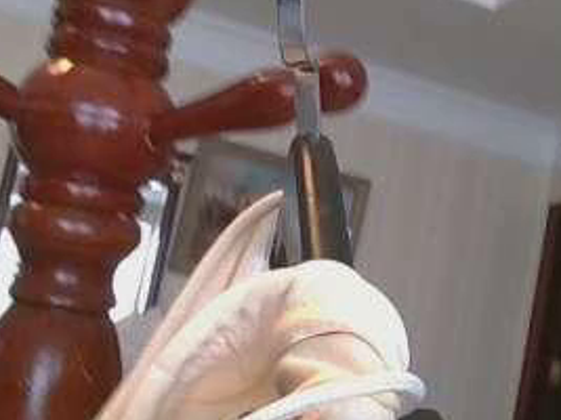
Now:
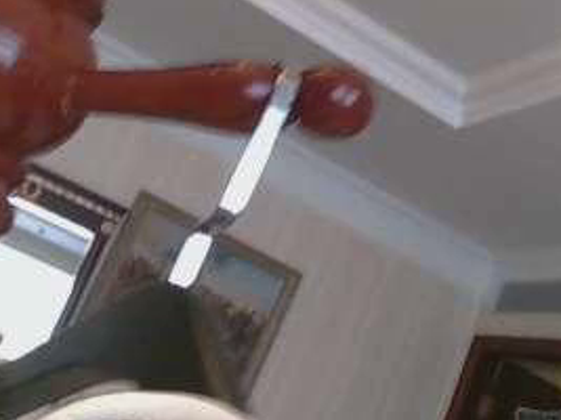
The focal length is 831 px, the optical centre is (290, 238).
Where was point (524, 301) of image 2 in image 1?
out of view
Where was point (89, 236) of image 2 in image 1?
[163, 188]
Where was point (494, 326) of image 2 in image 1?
out of view
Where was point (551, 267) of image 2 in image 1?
out of view
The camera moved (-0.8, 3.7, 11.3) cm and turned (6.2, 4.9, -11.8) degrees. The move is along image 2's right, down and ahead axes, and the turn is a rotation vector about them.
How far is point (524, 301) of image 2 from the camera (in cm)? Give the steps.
Match in image 1: out of view, so can't triangulate
Depth ≈ 377.8 cm
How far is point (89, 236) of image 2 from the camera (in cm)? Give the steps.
Match in image 1: (163, 188)
Lens distortion: small
Without the rotation = (163, 188) rotated by (-6.2, -4.9, 11.8) degrees = (94, 245)
Disparity in y = 245 - 236 = 9 px, too small to triangulate
Depth ≈ 328.0 cm
